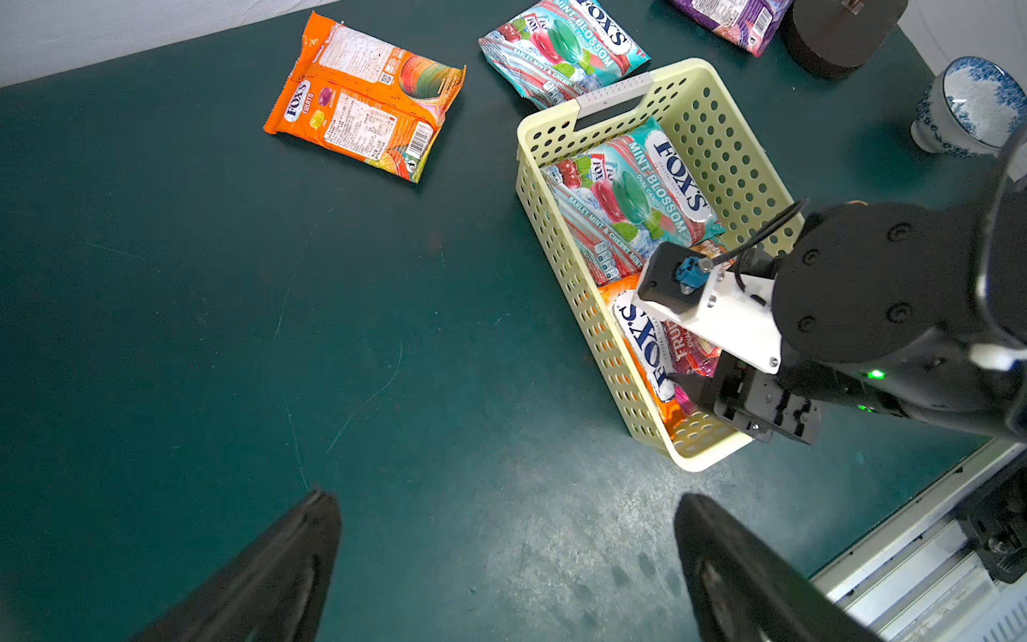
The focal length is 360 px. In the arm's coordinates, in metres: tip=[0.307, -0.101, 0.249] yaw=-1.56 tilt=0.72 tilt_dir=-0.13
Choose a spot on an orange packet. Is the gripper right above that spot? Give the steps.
Orange packet: at (365, 99)
Going straight down, the gripper lands at: (476, 439)
Gap right in the image ~ -0.117 m
Gap up in the image ~ 0.303 m
Image right, in the arm's axes = (cos(yaw), sin(yaw)) = (cos(-1.56), sin(-1.56)) = (0.011, -1.000)
Image up, in the arm's axes = (-sin(yaw), cos(yaw)) = (1.000, 0.011)
Move = gap right * image right + gap up * image up = -0.117 * (0.011, -1.000) + 0.303 * (1.000, 0.011) = (0.302, 0.120) m
Target = tip + move = (0.307, -0.101) + (0.302, 0.120) = (0.609, 0.019) m
Length of the move = sqrt(0.302**2 + 0.120**2) = 0.325 m
Lined up (within 0.02 m)? 0.325 >= 0.02, so no
